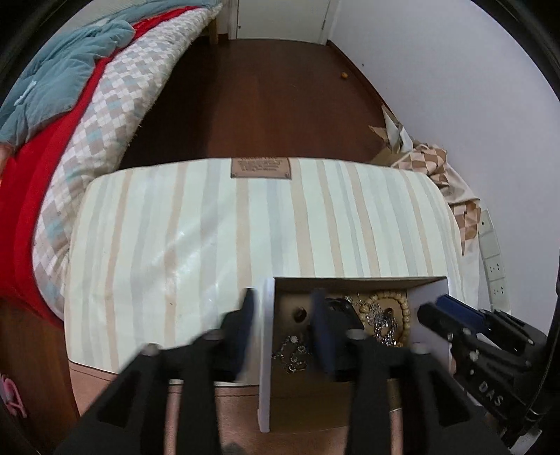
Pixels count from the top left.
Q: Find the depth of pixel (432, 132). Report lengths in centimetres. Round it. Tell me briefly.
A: Estimated at 72 centimetres.
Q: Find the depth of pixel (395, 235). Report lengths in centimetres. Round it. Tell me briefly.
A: Estimated at 25 centimetres.
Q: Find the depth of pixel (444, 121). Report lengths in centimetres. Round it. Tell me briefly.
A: Estimated at 63 centimetres.
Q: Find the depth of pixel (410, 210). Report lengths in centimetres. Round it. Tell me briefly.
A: Estimated at 26 centimetres.
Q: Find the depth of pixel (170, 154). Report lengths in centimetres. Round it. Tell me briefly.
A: Estimated at 76 centimetres.
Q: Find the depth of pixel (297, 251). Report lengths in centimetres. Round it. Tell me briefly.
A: Estimated at 22 centimetres.
